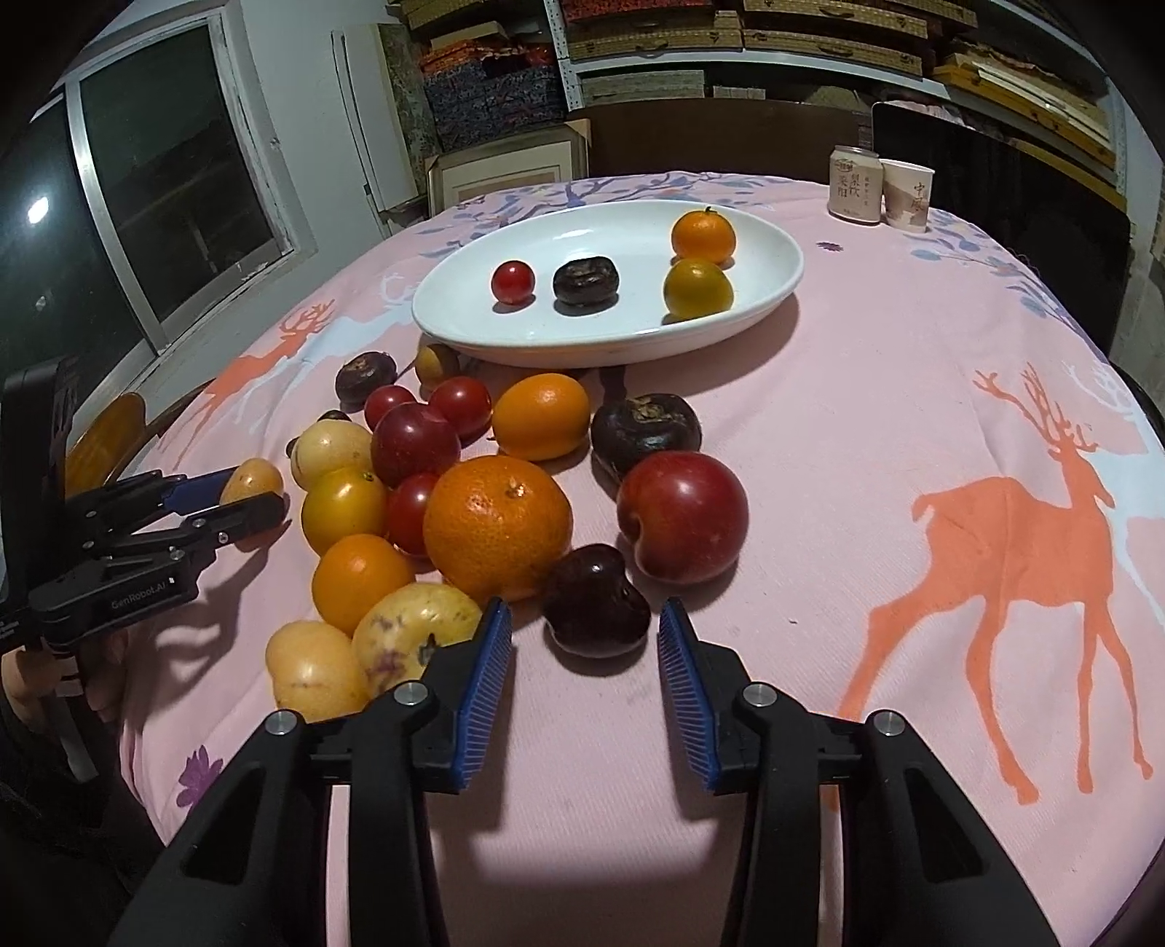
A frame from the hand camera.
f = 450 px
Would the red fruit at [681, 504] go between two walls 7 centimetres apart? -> Yes.
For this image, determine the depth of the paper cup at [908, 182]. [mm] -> About 306 millimetres.
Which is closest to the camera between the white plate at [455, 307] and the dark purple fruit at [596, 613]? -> The dark purple fruit.
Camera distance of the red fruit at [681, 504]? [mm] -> About 119 millimetres.
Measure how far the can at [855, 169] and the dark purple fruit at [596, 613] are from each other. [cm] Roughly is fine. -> About 53 centimetres.
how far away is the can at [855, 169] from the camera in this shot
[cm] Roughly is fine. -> About 32 centimetres.
